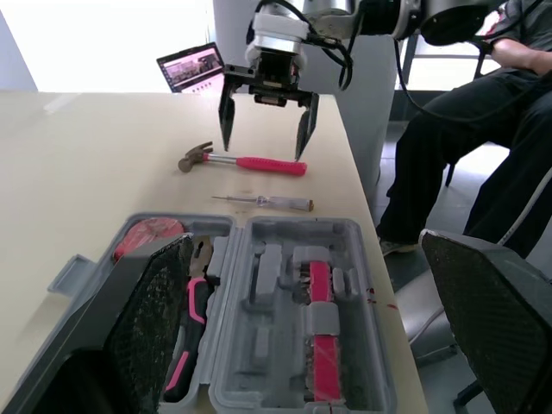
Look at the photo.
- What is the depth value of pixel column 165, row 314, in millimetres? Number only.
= 78
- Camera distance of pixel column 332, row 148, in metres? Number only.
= 0.510
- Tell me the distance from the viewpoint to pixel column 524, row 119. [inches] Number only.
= 32.4
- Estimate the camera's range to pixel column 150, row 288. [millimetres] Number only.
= 70
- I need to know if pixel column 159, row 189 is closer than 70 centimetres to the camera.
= Yes
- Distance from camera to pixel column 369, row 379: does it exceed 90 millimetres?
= Yes
